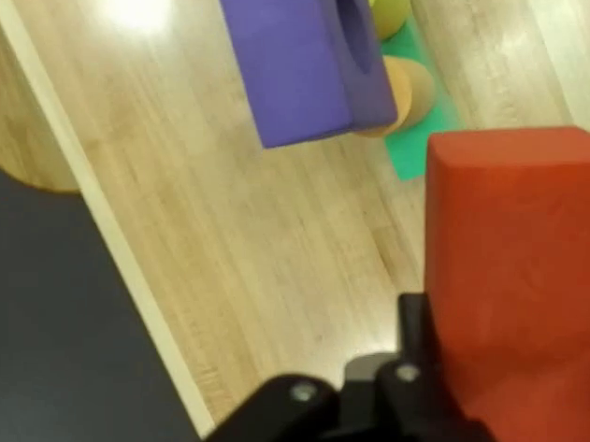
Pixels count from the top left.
the red block @ (523,245) depth (from camera) (inches): 5
depth to pixel (410,203) (inches): 19
camera range to pixel (269,306) (inches): 21
depth to pixel (88,2) (inches): 21
camera distance difference pixel (187,262) vs pixel (333,121) (inches): 12
range to pixel (320,35) (inches): 10
lens-to-pixel (103,251) distance (inches): 71
Euclidean distance the red block @ (523,245) to pixel (187,262) (inches): 17
